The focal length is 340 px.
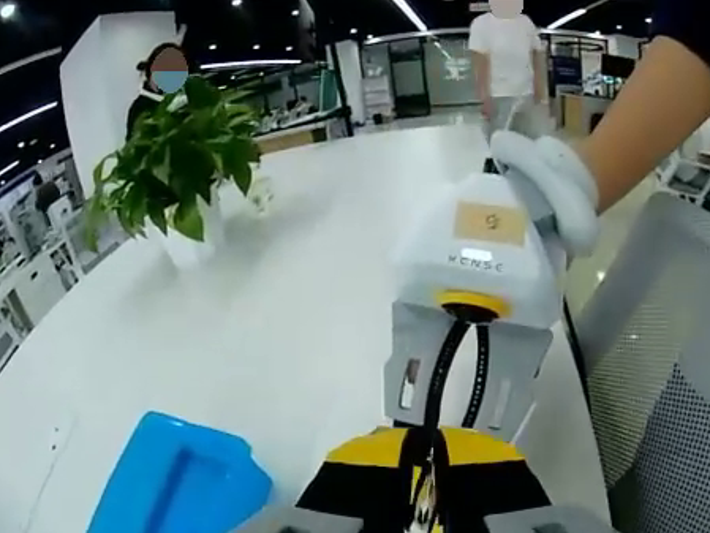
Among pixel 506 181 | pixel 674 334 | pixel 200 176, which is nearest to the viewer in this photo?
pixel 506 181

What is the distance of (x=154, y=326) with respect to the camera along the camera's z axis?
0.451m

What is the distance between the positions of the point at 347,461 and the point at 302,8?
2040 millimetres

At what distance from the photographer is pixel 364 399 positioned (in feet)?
0.886

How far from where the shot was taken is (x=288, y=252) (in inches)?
21.86

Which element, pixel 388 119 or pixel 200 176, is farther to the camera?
pixel 388 119

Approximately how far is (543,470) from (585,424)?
0.053 m

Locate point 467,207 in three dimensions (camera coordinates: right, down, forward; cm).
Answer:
(3.9, -2.1, 11.2)

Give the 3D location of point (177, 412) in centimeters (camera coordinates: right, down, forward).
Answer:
(-19.5, 14.7, 29.4)

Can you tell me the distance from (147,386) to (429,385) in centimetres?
35.6

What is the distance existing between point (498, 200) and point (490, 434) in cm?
11.3

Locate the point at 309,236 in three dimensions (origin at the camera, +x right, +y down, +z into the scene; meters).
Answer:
(-0.083, -0.054, 0.597)

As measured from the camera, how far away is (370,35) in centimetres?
473.7

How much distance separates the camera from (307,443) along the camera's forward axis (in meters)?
0.241

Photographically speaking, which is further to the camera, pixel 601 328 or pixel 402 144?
pixel 402 144

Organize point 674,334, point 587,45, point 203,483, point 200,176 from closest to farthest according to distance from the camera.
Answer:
point 674,334 → point 203,483 → point 200,176 → point 587,45

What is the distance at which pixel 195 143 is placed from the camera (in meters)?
0.481

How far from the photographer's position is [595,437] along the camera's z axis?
0.623ft

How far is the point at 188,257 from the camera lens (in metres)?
0.615

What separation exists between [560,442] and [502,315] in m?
0.156

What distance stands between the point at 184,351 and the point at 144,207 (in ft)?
0.836

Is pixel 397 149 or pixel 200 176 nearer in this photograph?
pixel 200 176

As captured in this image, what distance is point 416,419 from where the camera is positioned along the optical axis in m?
0.156
